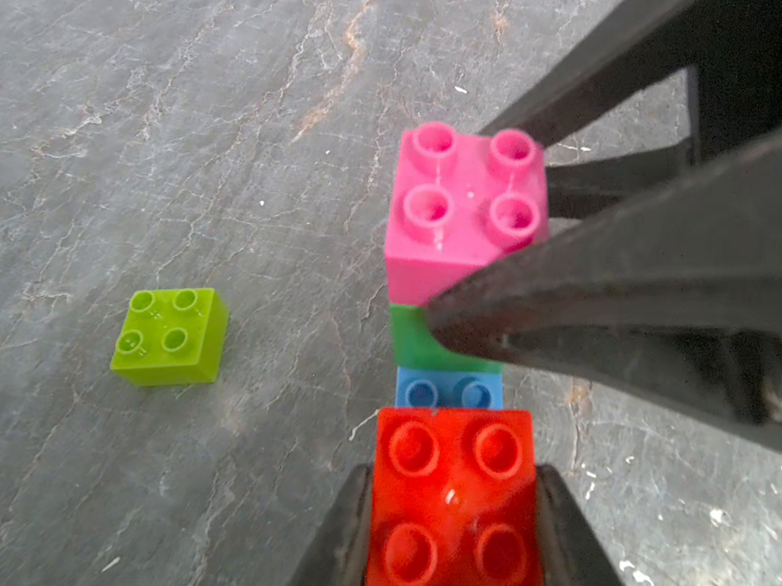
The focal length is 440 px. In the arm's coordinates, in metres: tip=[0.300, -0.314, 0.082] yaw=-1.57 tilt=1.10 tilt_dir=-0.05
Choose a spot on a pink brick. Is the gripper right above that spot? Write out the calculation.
Pink brick: at (467, 193)
Where the gripper would land: (453, 503)
Error right in the image ≈ -0.002 m
Error up in the image ≈ 0.046 m
Image right, in the arm's axes = (cos(yaw), sin(yaw)) = (cos(-1.57), sin(-1.57)) = (0.001, -1.000)
Image up, in the arm's axes = (-sin(yaw), cos(yaw)) = (1.000, 0.001)
Move = error right * image right + error up * image up = -0.002 * (0.001, -1.000) + 0.046 * (1.000, 0.001) = (0.046, 0.002) m
Target = tip + move = (0.300, -0.314) + (0.046, 0.002) = (0.346, -0.312) m
Length of the move = sqrt(0.046^2 + 0.002^2) = 0.046 m
Lined up (within 0.02 m)? 0.046 >= 0.02, so no
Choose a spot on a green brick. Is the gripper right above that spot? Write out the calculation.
Green brick: at (167, 349)
Where the gripper would land: (453, 503)
Error right in the image ≈ -0.102 m
Error up in the image ≈ 0.054 m
Image right, in the arm's axes = (cos(yaw), sin(yaw)) = (cos(-1.57), sin(-1.57)) = (0.001, -1.000)
Image up, in the arm's axes = (-sin(yaw), cos(yaw)) = (1.000, 0.001)
Move = error right * image right + error up * image up = -0.102 * (0.001, -1.000) + 0.054 * (1.000, 0.001) = (0.054, 0.102) m
Target = tip + move = (0.300, -0.314) + (0.054, 0.102) = (0.354, -0.212) m
Length of the move = sqrt(0.054^2 + 0.102^2) = 0.115 m
Lined up (within 0.02 m)? 0.115 >= 0.02, so no
